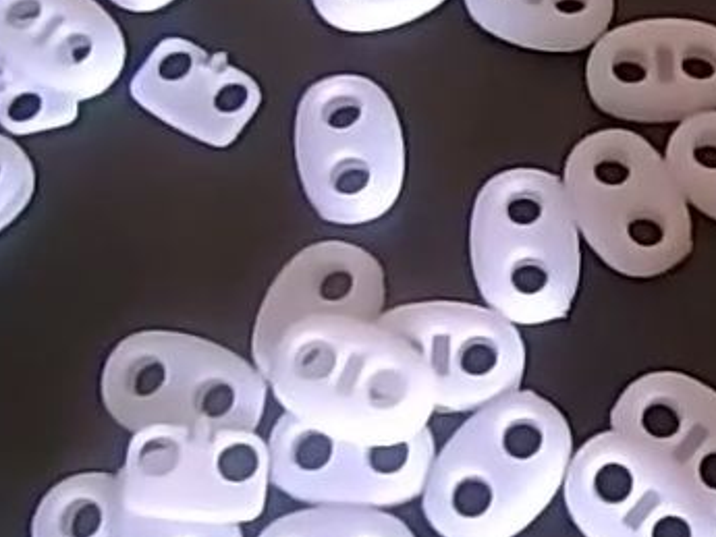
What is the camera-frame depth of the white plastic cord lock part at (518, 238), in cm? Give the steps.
Edges: (525, 167), (525, 324)
Real size across the view: about 2.2 cm
Size in the image = 324 - 167 = 157 px
Focal length: about 1390 px
Depth = focal length * real size / size in the image = 1390 * 2.2 / 157 = 19.5 cm
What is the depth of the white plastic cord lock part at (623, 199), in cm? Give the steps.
Edges: (588, 134), (665, 272)
Real size across the view: about 2.3 cm
Size in the image = sqrt((665 - 588)^2 + (272 - 134)^2) = 158 px
Depth = focal length * real size / size in the image = 1390 * 2.3 / 158 = 20.2 cm
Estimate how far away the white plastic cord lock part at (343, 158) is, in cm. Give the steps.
Edges: (349, 73), (349, 224)
Real size across the view: about 2.2 cm
Size in the image = 224 - 73 = 151 px
Depth = focal length * real size / size in the image = 1390 * 2.2 / 151 = 20.3 cm
